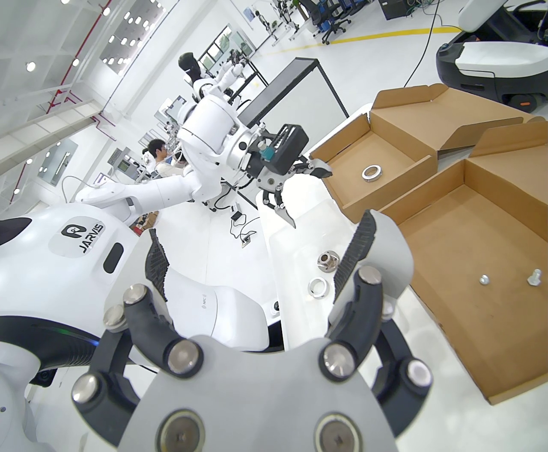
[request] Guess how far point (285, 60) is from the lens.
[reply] 396.3 cm.
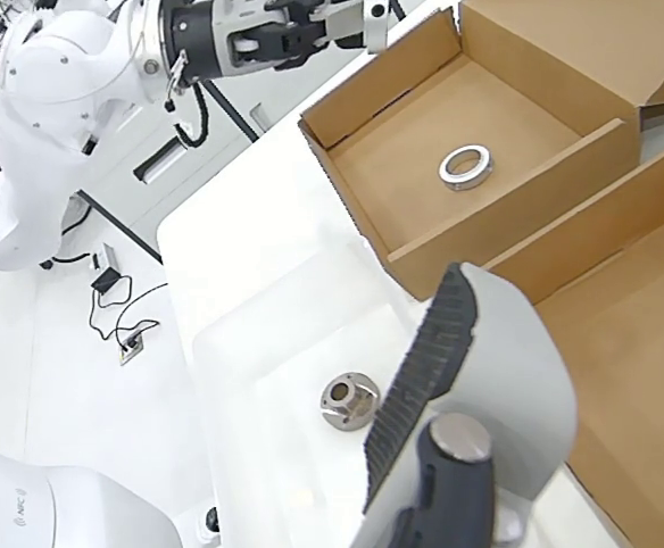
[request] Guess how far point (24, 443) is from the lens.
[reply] 228.0 cm.
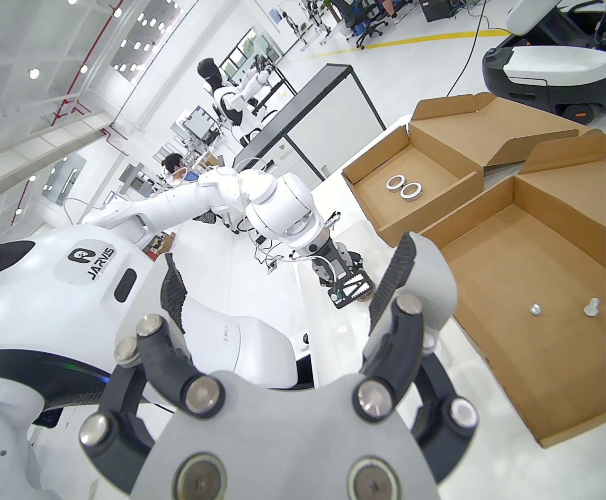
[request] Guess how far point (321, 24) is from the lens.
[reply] 415.9 cm.
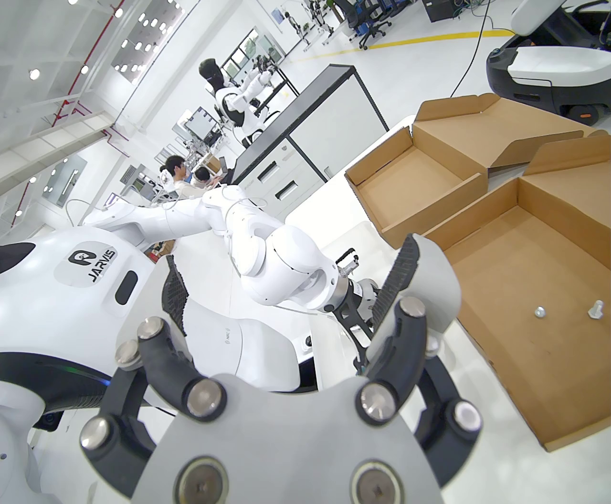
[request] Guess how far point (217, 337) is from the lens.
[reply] 47.8 cm.
